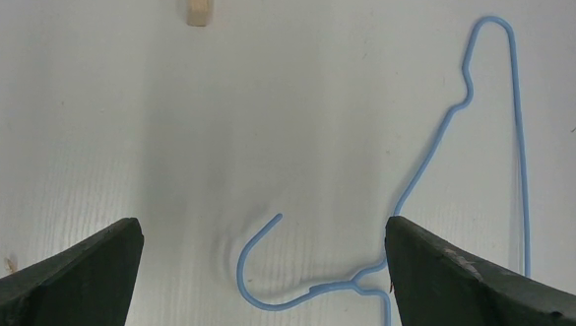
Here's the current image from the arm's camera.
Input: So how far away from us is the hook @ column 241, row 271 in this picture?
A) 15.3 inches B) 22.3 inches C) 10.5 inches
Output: C
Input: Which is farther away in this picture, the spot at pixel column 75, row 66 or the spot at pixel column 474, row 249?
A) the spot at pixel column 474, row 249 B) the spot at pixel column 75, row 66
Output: A
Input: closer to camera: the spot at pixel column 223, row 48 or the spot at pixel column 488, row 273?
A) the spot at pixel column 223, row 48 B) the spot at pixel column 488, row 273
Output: B
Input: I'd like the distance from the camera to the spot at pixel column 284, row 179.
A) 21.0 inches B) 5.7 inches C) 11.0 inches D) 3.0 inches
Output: C
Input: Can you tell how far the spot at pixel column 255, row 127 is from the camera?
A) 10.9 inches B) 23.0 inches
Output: A
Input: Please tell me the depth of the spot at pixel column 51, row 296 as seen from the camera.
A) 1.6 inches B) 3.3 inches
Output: B
